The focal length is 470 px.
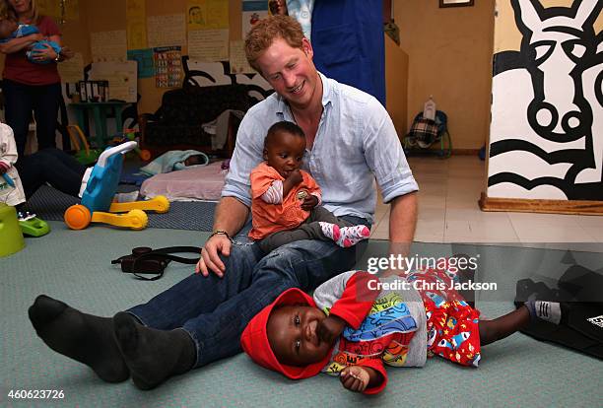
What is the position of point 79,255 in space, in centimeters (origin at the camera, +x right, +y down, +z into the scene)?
(-91, 21, 194)

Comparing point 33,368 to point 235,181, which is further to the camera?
point 235,181

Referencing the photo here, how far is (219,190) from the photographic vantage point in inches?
119

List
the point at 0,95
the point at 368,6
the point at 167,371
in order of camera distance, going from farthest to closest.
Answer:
1. the point at 0,95
2. the point at 368,6
3. the point at 167,371

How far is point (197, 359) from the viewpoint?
102 centimetres

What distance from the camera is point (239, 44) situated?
18.0ft

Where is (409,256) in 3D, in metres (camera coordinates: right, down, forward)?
(0.29, 0.14, 1.26)

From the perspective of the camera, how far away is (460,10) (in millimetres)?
5492

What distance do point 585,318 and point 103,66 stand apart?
6041 mm

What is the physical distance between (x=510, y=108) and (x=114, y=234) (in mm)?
2145

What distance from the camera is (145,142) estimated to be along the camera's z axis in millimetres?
5320

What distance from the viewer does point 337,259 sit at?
139 cm

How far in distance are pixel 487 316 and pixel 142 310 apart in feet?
2.95

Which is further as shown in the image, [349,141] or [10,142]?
[10,142]

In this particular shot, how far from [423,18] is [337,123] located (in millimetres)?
4831

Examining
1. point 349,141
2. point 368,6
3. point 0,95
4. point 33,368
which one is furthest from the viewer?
point 0,95

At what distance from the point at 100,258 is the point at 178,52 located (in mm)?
4354

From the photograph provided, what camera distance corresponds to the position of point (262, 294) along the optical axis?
3.71 feet

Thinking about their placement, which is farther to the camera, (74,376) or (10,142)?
(10,142)

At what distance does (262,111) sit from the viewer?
1505 mm

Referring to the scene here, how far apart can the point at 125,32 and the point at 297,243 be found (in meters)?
5.49

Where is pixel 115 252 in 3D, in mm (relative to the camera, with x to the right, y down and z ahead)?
(-776, 204, 1976)

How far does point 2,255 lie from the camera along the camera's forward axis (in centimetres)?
193
